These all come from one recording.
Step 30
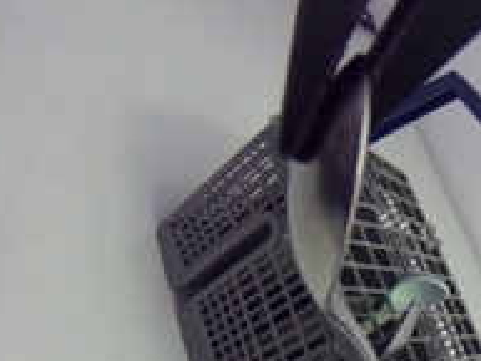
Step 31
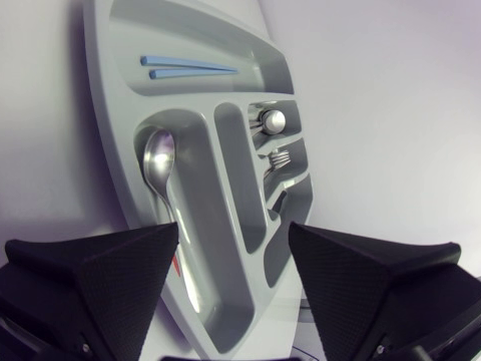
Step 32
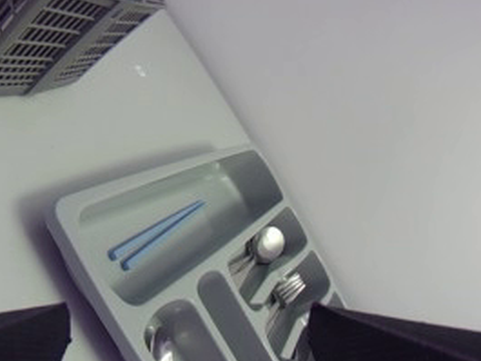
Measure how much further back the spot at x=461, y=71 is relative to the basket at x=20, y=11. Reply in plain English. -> Relative to the camera, the spot at x=461, y=71 is deeper than the basket at x=20, y=11 by 43.7 centimeters.
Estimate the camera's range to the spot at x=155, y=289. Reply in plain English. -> The estimated depth of the spot at x=155, y=289 from the camera is 28.0 centimeters.
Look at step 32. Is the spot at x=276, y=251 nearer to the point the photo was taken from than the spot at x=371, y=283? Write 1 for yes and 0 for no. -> 1
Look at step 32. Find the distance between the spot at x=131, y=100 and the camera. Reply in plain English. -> The spot at x=131, y=100 lies at roughly 45.0 centimeters from the camera.
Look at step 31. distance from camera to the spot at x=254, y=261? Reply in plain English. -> The estimated depth of the spot at x=254, y=261 from the camera is 18.9 centimeters.
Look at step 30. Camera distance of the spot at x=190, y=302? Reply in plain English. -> The range from the camera to the spot at x=190, y=302 is 34.1 centimeters.
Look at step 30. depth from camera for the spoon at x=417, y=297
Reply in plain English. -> The photo places the spoon at x=417, y=297 at a depth of 28.3 centimeters.
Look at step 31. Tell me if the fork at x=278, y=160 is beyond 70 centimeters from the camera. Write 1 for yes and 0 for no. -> 0
